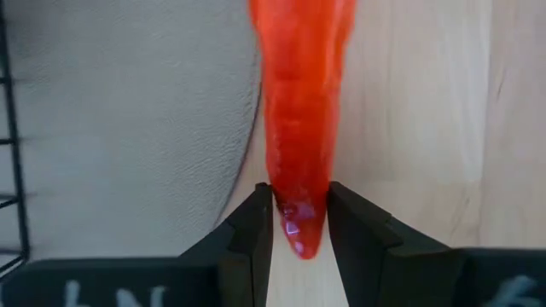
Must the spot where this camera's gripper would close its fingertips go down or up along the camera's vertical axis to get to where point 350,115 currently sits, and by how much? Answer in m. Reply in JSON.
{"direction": "up", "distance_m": 0.034}

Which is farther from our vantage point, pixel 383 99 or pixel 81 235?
pixel 81 235

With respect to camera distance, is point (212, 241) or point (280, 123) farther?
point (280, 123)

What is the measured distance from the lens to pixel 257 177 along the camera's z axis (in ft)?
0.383

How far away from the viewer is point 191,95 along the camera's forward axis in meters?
0.118

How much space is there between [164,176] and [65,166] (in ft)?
0.167

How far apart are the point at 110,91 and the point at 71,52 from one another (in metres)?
0.027

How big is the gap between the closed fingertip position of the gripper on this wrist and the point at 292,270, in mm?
32

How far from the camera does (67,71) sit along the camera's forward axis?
126 mm

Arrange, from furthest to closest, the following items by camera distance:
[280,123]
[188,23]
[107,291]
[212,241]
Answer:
[188,23]
[280,123]
[212,241]
[107,291]

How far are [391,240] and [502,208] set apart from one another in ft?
0.235

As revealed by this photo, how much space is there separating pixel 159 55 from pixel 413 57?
103 mm

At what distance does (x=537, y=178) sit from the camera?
10.1 cm

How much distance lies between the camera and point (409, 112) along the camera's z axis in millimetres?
106

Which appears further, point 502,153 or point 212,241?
point 502,153

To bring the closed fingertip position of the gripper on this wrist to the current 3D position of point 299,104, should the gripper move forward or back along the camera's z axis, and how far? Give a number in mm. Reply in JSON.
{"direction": "back", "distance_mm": 19}

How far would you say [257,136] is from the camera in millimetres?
115

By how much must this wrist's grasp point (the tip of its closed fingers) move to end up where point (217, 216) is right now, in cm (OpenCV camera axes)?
(-3.4, 0.8, 1.1)

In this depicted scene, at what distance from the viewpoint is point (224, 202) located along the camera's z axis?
11.9 cm

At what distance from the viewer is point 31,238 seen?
0.136 m

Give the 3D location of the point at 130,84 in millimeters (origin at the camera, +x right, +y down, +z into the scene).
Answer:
(-62, -31, 122)

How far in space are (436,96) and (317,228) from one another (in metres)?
0.067

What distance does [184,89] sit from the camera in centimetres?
11.8

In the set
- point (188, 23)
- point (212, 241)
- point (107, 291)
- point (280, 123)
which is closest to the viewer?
point (107, 291)

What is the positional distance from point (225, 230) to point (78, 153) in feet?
0.330

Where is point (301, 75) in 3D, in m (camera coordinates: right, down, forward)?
(0.010, -0.025, 0.088)

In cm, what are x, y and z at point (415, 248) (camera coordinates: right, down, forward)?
(3.2, 2.1, 6.0)
